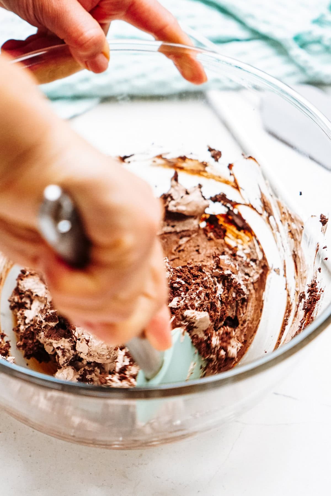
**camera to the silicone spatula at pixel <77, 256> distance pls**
Approximately 54.9 centimetres.

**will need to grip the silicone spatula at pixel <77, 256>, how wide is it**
I'd put it at 5.0 centimetres.

